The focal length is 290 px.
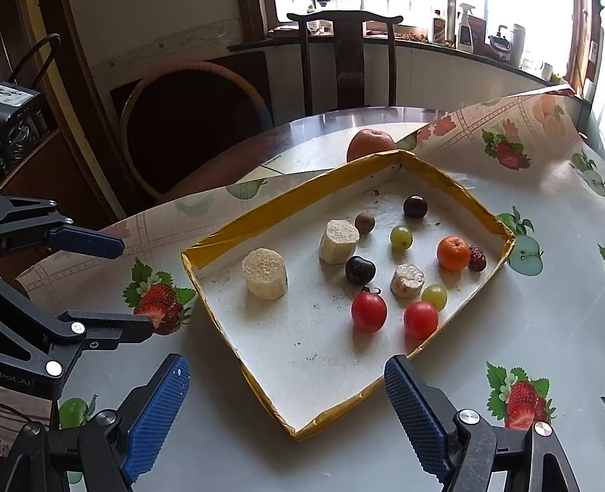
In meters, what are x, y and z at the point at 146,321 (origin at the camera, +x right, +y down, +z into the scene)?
(-0.084, 0.039, 0.137)

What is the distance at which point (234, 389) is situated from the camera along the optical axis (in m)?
0.206

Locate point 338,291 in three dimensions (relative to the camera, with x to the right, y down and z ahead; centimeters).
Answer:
(3.4, 4.1, 26.4)

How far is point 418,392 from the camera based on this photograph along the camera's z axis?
3.32 inches

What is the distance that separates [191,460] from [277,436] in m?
0.071

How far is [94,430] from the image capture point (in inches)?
2.13

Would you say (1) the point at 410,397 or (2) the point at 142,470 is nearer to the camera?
(2) the point at 142,470

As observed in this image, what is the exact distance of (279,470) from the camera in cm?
15.8

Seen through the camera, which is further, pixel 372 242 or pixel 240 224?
pixel 372 242

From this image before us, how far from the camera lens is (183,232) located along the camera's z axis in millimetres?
306

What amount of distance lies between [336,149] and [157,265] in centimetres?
37.2

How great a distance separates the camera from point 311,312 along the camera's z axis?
0.250 metres

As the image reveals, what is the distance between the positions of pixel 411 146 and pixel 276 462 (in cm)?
43.2

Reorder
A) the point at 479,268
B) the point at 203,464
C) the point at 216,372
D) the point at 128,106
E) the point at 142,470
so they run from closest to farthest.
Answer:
the point at 142,470 < the point at 203,464 < the point at 216,372 < the point at 479,268 < the point at 128,106

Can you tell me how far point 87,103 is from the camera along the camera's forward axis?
0.941 m

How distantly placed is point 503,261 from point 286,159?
38.5cm

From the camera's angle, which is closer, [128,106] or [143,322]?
[143,322]

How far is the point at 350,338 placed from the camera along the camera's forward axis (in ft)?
0.757

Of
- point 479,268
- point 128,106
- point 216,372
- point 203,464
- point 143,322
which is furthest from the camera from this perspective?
point 128,106

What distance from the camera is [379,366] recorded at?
0.693ft

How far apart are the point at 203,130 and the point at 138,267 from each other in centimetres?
122.5

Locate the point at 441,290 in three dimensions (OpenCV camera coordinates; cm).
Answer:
(12.3, 3.6, 23.4)

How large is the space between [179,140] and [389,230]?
1.362 m
